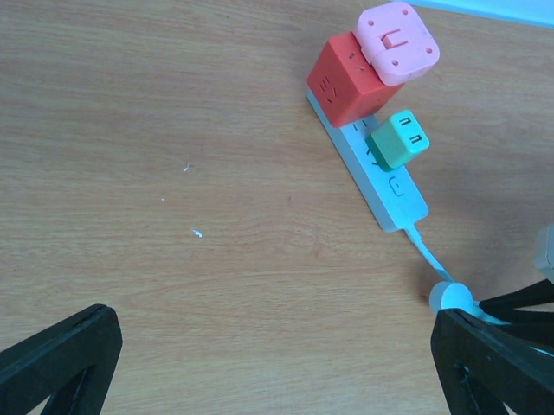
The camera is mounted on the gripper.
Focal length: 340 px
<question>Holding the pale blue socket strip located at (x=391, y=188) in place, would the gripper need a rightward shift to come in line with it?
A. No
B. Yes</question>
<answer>B</answer>
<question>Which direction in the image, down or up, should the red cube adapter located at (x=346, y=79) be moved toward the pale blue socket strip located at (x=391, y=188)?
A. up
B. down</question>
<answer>B</answer>
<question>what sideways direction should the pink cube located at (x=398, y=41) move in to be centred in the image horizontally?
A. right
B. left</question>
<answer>B</answer>
